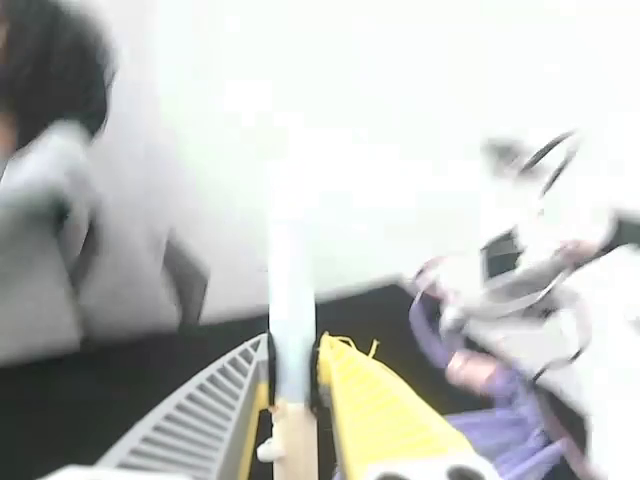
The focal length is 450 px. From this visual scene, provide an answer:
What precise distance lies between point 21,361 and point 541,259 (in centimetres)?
46.1

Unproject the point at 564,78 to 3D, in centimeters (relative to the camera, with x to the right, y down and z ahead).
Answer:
(29.7, -18.3, 53.1)

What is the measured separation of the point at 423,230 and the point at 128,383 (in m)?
0.468

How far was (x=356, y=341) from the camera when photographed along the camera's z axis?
1.873ft

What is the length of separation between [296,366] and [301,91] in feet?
2.567

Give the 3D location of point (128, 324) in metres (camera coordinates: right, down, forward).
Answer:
(-0.220, 0.108, 0.555)

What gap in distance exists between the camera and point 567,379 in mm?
565

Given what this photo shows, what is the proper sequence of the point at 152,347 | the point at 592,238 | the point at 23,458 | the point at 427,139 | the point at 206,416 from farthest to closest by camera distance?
the point at 427,139 > the point at 152,347 > the point at 23,458 > the point at 592,238 > the point at 206,416

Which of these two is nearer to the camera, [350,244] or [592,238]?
[592,238]

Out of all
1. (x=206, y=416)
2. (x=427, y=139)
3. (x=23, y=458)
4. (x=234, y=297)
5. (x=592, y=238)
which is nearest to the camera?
(x=206, y=416)

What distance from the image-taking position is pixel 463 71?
623 millimetres

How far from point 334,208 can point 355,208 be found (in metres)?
0.050

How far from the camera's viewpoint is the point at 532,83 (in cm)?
55.9

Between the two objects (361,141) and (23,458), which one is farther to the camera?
(361,141)

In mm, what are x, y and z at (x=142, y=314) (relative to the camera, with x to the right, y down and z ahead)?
(-207, 98, 565)

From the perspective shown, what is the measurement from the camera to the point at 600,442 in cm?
51.0

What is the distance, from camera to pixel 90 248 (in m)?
0.504

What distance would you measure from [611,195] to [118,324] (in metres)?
0.586

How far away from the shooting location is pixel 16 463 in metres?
0.346

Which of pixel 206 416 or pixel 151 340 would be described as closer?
pixel 206 416

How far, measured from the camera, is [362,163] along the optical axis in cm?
77.6

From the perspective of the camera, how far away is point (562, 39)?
0.525 meters

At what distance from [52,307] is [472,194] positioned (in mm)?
541
